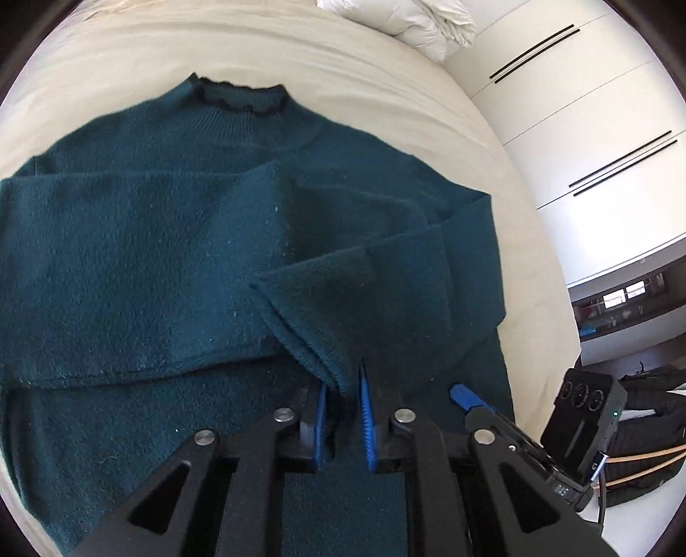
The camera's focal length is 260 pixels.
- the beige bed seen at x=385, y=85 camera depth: 354 millimeters
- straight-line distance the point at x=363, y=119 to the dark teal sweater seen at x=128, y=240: 280 millimeters
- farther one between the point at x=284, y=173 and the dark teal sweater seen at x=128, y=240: the point at x=284, y=173
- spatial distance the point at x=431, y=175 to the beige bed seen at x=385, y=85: 253 millimeters
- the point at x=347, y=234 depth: 182 millimeters
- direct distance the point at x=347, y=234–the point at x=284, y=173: 64 millimeters
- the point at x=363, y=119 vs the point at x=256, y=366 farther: the point at x=363, y=119
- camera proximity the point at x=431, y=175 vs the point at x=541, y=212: the point at x=431, y=175
